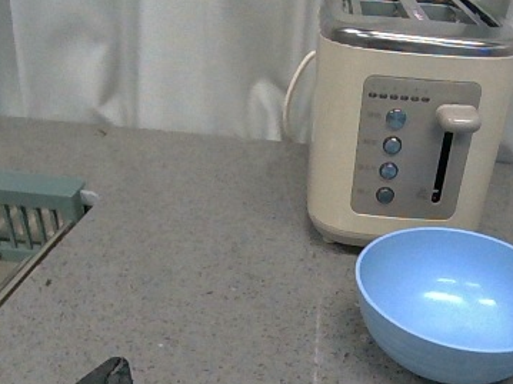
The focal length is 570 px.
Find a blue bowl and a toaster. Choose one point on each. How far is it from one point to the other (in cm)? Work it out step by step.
Blue bowl: pixel (460, 307), depth ≈ 42.2 cm
Toaster: pixel (416, 66), depth ≈ 39.7 cm
Gap in the image plane ≈ 17.4 cm
Depth gap = 42.2 - 39.7 = 2.5 cm
Straight-line distance = √(gap in the image plane² + depth gap²) = √(17.4² + 2.5²) = 17.6 cm
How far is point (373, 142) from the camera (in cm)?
42.7
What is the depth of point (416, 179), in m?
0.443
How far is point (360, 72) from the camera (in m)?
0.404
